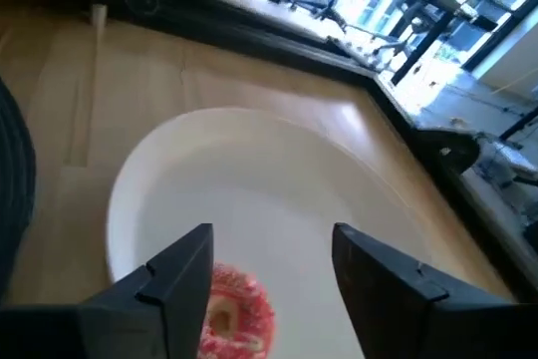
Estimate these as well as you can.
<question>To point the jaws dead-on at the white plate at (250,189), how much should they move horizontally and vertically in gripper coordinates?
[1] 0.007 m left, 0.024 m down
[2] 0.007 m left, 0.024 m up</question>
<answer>1</answer>
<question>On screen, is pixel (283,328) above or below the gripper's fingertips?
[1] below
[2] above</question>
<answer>1</answer>
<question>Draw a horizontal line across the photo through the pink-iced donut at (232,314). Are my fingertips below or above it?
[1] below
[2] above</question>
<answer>2</answer>
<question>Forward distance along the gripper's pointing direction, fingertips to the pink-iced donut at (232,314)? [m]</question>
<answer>0.015 m.</answer>
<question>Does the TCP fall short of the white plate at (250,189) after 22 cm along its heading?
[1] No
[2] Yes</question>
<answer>1</answer>
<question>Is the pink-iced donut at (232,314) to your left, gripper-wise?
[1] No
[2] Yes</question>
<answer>2</answer>
